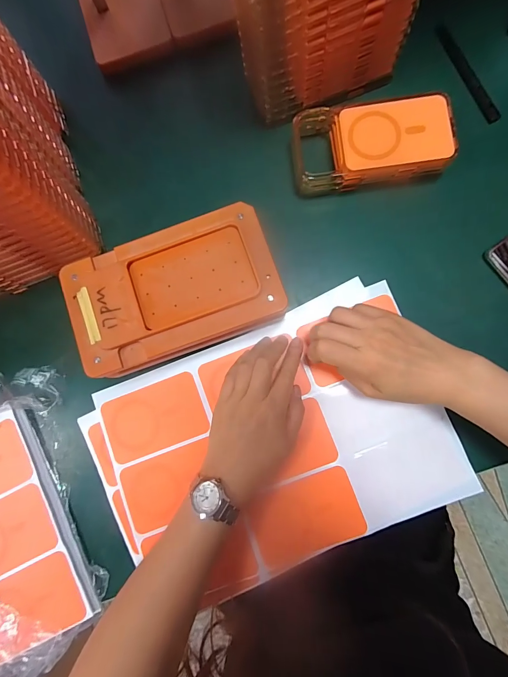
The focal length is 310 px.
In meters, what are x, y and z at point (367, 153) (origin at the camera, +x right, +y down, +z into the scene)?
(0.120, -0.197, 0.334)

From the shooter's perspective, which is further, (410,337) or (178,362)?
(178,362)

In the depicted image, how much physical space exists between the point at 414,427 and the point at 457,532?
99.2cm

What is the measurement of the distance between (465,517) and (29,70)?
143.5 cm

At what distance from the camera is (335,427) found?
12.94 inches

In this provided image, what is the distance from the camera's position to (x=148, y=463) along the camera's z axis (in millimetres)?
340

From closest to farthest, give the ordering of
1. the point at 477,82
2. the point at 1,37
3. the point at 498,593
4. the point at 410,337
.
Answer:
1. the point at 410,337
2. the point at 1,37
3. the point at 477,82
4. the point at 498,593

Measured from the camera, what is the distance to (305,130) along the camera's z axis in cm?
34.1

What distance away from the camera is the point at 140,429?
34.2 cm

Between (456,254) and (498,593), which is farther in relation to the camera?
(498,593)

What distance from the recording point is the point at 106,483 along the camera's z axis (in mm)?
336

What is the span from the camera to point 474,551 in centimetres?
100.3

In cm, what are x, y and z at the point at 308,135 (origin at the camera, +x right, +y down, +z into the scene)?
(5.9, -22.2, 34.3)

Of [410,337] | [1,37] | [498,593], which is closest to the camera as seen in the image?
[410,337]

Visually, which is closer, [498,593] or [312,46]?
[312,46]

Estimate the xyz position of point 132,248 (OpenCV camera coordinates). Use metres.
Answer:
(-0.118, -0.087, 0.305)

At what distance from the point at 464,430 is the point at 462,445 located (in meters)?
0.02

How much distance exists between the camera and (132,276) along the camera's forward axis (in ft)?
0.96

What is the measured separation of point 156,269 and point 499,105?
432mm

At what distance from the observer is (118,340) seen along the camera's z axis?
28.9cm

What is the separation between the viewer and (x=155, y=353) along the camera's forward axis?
0.29 m

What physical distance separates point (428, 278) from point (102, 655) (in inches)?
19.02

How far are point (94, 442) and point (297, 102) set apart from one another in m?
0.44
